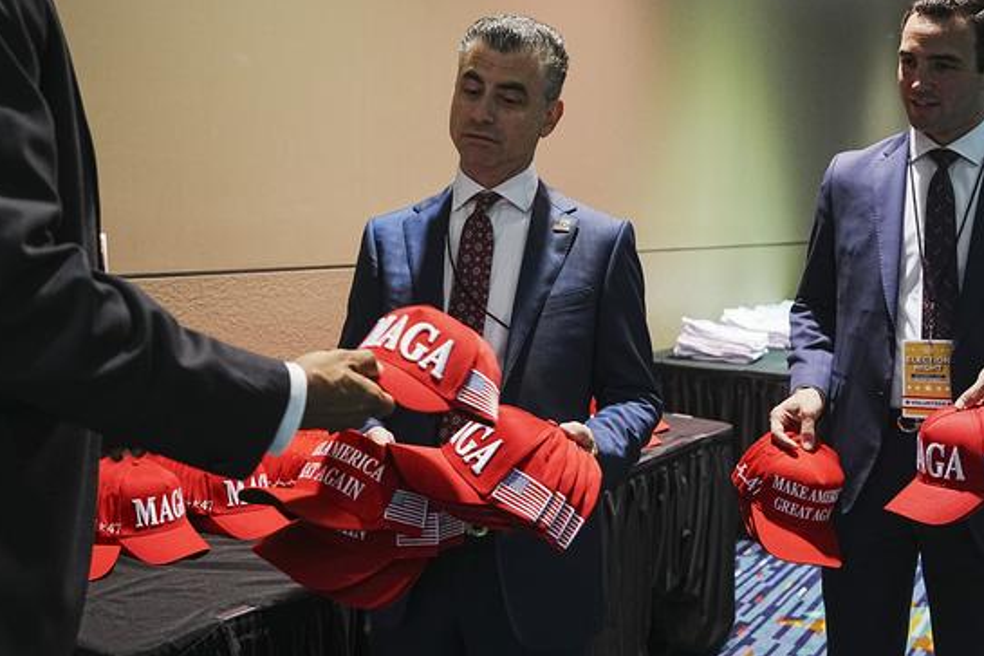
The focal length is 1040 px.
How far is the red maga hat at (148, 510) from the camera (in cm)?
179.4
